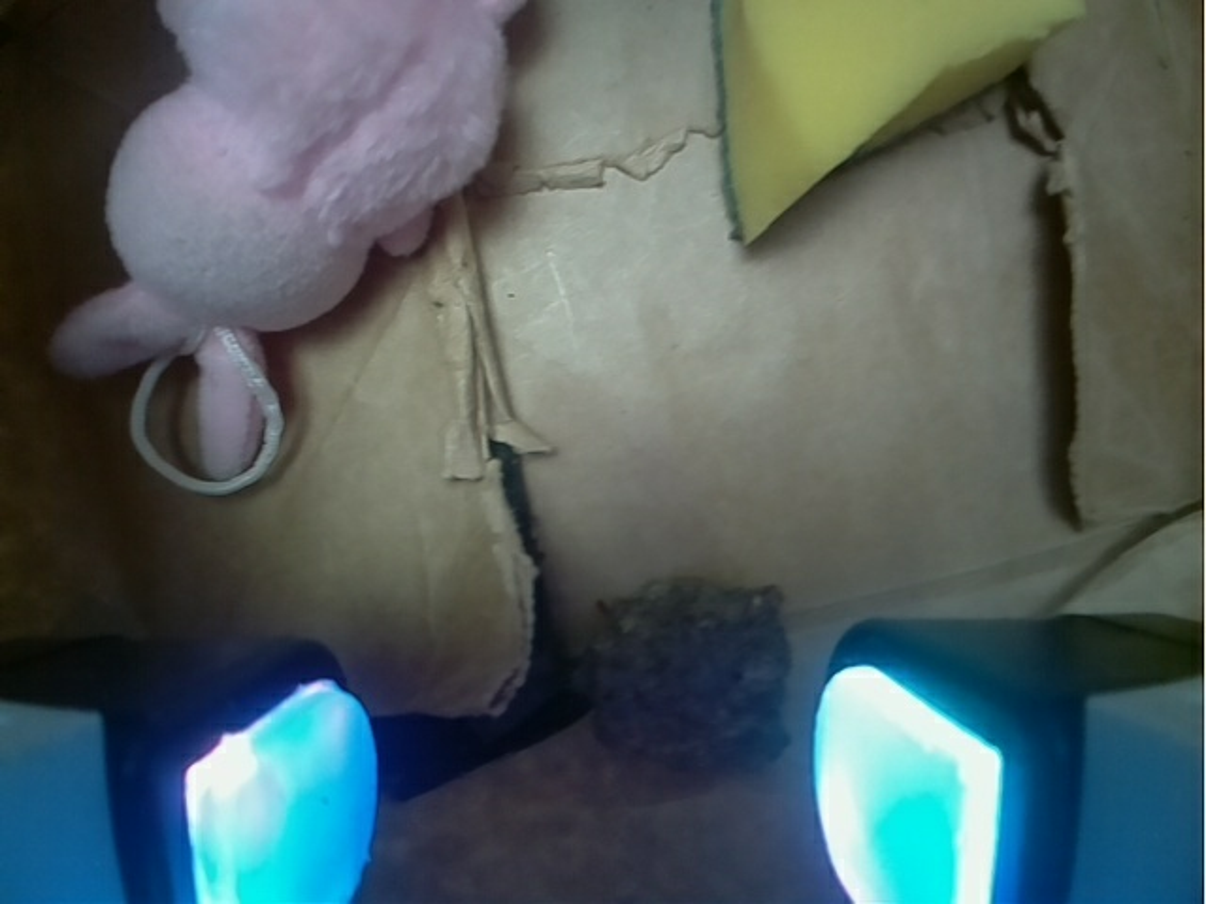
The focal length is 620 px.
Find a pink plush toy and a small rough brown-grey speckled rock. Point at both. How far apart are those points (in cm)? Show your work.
Pink plush toy: pixel (302, 170), depth ≈ 8.0 cm
Small rough brown-grey speckled rock: pixel (684, 667), depth ≈ 9.8 cm
Gap in the image plane ≈ 8.9 cm
Depth gap = 9.8 − 8.0 = 1.8 cm
Straight-line distance = √(gap in the image plane² + depth gap²) = √(8.9² + 1.8²) = 9.1 cm
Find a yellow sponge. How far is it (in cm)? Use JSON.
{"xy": [867, 83], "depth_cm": 8.2}
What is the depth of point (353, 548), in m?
0.120
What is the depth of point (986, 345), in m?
0.114
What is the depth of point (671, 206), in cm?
11.1
